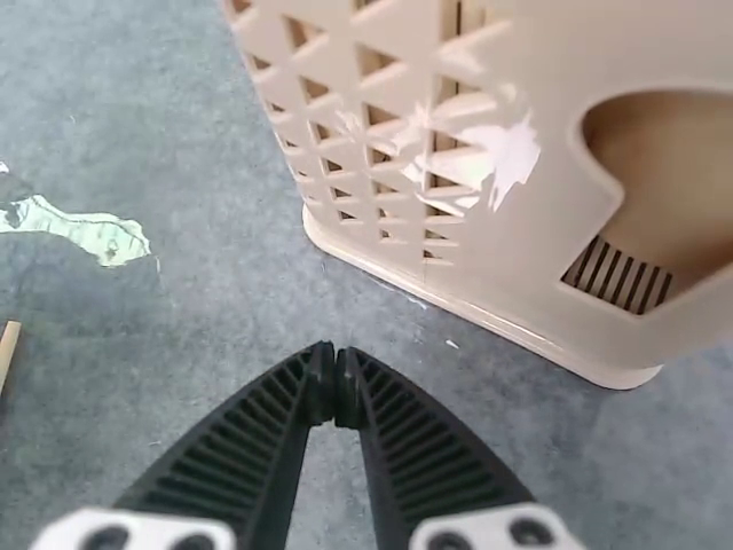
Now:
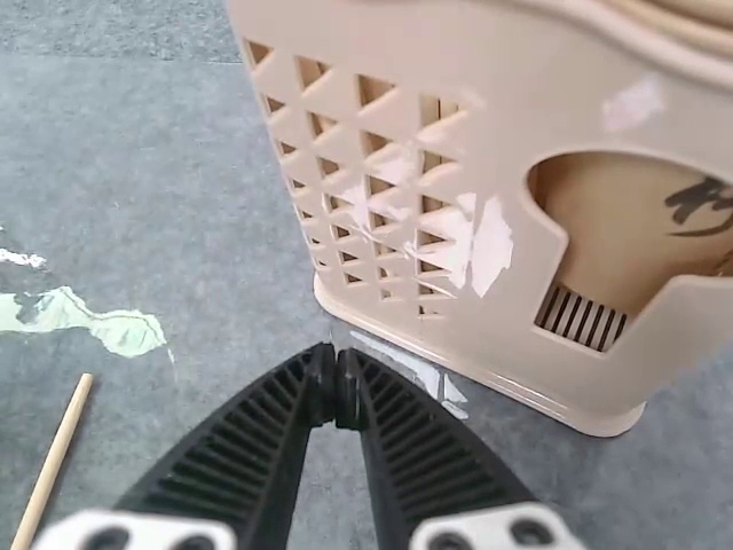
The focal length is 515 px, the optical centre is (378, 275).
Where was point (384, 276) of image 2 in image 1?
[383, 216]
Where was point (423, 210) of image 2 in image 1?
[433, 148]
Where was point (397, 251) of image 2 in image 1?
[400, 192]
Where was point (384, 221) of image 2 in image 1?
[385, 158]
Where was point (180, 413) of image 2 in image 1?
[160, 360]
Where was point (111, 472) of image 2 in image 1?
[89, 424]
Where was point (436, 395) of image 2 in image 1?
[438, 341]
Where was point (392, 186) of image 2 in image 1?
[397, 117]
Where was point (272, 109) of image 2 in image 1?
[237, 9]
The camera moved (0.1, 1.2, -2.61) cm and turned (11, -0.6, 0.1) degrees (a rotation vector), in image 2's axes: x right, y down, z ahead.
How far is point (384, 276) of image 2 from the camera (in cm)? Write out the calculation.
Match in image 1: (383, 216)
Lens distortion: small
Corrected for the turn = (383, 216) rotated by (-11, 0.6, -0.1) degrees = (388, 315)
Shift in y = 315 - 276 = 39 px
Pixels from centre = 315 - 275 = 40 px
Depth = (focal length * move down - pixels from centre * move ahead) / shift = (515 * 1.2 - 40 * (-2.61)) / 39 = (618 - (-104.4)) / 39 = 722.4 / 39 = 18.5 cm
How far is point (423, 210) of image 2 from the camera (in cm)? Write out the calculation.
Match in image 1: (433, 148)
Lens distortion: small
Corrected for the turn = (433, 148) rotated by (-11, 0.6, -0.1) degrees = (437, 249)
Shift in y = 249 - 210 = 39 px
Pixels from centre = 249 - 275 = -26 px
Depth = (focal length * move down - pixels from centre * move ahead) / shift = (515 * 1.2 - (-26) * (-2.61)) / 39 = (618 - 67.86) / 39 = 550.14 / 39 = 14.1 cm
